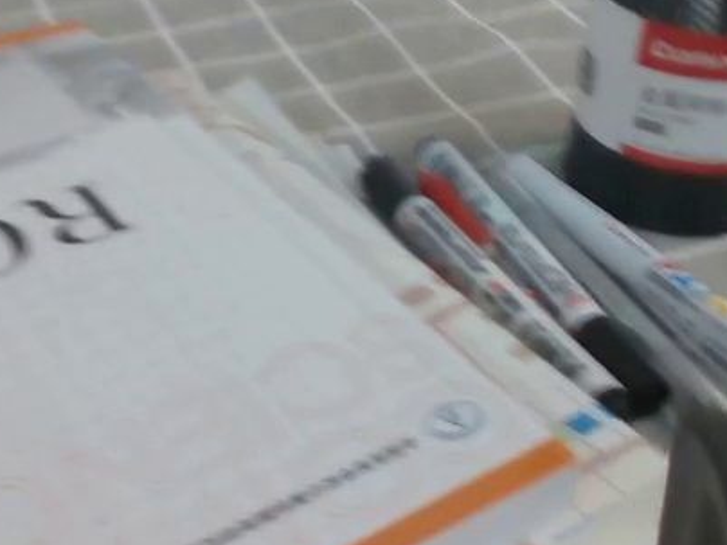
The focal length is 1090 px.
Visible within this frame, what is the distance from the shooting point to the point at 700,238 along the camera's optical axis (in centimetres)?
38.3

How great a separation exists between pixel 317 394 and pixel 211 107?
0.17 meters

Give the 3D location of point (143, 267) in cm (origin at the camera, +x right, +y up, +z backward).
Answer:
(-5.8, 0.1, -28.6)

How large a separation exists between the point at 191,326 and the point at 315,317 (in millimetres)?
31

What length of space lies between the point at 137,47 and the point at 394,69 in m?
0.12

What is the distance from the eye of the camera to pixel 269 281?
283 millimetres

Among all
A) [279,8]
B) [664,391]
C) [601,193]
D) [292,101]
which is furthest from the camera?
[279,8]

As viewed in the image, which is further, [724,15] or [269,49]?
[269,49]

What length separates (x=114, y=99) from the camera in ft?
1.16

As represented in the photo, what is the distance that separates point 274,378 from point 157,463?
3.5 cm

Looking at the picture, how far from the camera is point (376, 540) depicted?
222 mm

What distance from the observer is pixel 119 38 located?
1.622 ft

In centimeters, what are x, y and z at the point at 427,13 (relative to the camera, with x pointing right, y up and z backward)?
(3.0, 12.3, -51.9)

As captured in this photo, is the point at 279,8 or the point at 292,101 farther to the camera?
the point at 279,8

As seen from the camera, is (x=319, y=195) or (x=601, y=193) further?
(x=601, y=193)

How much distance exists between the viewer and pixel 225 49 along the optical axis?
488 millimetres

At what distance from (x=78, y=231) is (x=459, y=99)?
0.676 feet

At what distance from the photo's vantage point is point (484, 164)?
41.7 cm

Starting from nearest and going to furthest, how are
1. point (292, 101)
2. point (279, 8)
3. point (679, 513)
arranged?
point (679, 513) → point (292, 101) → point (279, 8)

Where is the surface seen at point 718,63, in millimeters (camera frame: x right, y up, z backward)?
(112, 66, -348)

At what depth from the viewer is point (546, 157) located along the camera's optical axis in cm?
42.1

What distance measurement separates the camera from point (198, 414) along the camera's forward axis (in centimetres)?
24.7
